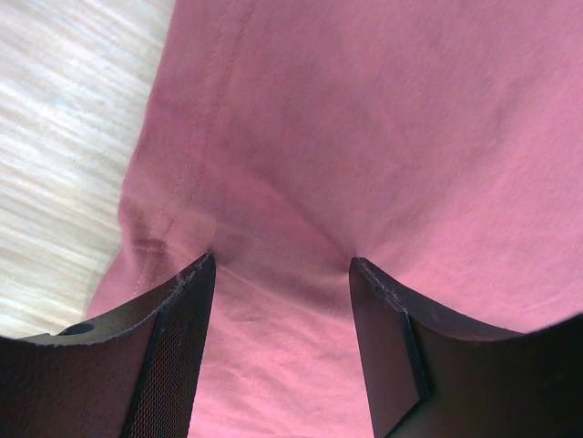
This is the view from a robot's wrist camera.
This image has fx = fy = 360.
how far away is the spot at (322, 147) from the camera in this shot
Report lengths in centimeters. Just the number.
13.6
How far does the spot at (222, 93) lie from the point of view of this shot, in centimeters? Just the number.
12.5
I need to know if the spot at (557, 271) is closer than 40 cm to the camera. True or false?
true
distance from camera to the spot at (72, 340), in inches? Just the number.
2.5
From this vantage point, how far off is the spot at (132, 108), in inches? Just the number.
4.9
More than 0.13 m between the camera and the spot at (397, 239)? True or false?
true
